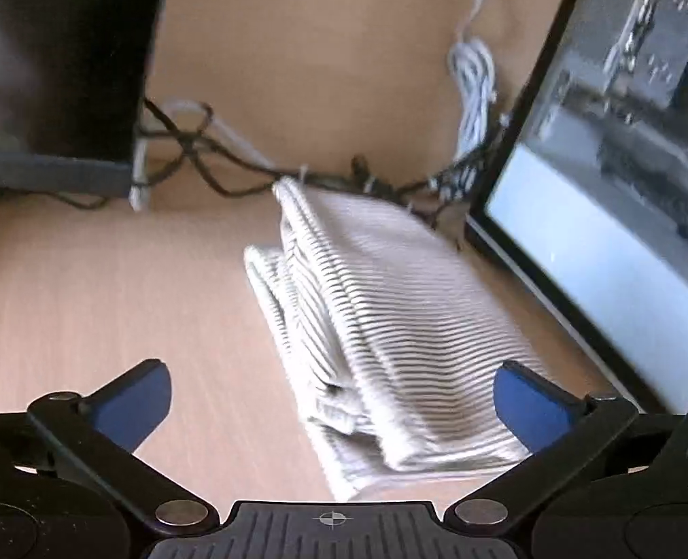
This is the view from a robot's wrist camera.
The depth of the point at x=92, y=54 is 7.8 inches.
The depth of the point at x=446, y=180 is 21.9 inches.
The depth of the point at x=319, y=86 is 18.3 inches.
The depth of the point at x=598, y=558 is 1.9 inches.
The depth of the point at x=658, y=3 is 13.0 inches.
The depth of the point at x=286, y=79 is 17.6 inches.
